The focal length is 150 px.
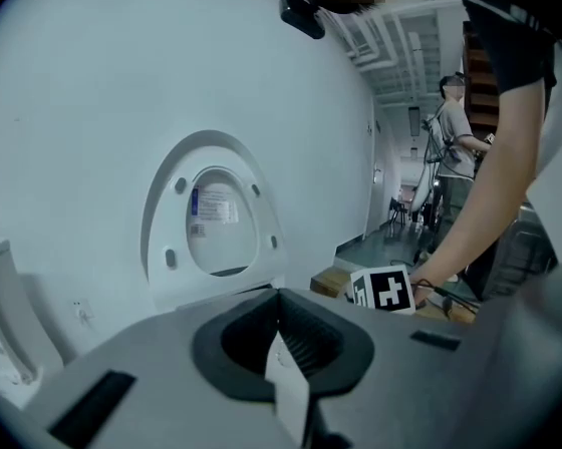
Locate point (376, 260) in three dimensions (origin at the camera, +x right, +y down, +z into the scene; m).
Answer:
(0.950, 0.361, 1.358)

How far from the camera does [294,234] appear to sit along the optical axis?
2.856 ft

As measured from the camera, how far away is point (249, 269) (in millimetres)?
413

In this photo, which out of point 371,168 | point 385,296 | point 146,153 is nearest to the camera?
point 385,296

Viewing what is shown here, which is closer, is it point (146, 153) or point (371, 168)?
point (146, 153)

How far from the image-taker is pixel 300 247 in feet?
3.087

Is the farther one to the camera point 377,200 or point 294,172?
point 377,200

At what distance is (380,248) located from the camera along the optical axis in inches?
68.85

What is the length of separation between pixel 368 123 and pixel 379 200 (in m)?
1.364

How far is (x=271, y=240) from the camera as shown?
46.7 cm

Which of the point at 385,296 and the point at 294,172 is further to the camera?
the point at 294,172

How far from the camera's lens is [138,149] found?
0.305 meters

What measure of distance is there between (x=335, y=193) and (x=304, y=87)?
77.0 centimetres

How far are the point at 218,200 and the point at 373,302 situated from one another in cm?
45.0

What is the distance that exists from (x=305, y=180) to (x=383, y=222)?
126.09 inches

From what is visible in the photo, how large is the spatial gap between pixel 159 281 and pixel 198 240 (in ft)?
0.535

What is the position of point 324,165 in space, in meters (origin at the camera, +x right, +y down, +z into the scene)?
(0.296, -0.393, 0.956)

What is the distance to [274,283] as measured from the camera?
50.1 centimetres

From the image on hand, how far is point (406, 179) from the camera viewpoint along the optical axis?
12.604ft

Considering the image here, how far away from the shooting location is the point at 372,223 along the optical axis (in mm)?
2267

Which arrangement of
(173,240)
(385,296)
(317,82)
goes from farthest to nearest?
(317,82) > (173,240) > (385,296)

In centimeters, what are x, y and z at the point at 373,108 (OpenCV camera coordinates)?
(136.2, -165.0, 165.0)

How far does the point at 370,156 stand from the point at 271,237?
6.300ft
